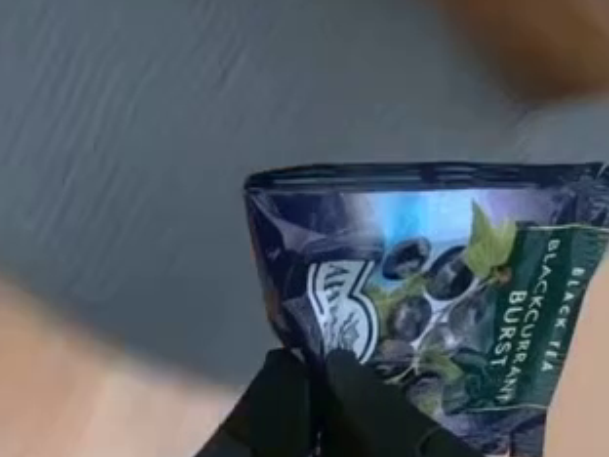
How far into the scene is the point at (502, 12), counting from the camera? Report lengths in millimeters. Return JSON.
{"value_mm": 220}
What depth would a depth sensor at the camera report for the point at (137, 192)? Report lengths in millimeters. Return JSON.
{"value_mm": 160}
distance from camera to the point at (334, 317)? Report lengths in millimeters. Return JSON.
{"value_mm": 102}
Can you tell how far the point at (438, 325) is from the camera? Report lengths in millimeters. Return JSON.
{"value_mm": 113}
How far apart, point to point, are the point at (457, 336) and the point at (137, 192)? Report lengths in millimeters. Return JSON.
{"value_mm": 88}
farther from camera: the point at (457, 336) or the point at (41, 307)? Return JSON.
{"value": "point at (41, 307)"}
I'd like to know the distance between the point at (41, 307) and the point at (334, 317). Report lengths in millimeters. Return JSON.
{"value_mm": 81}
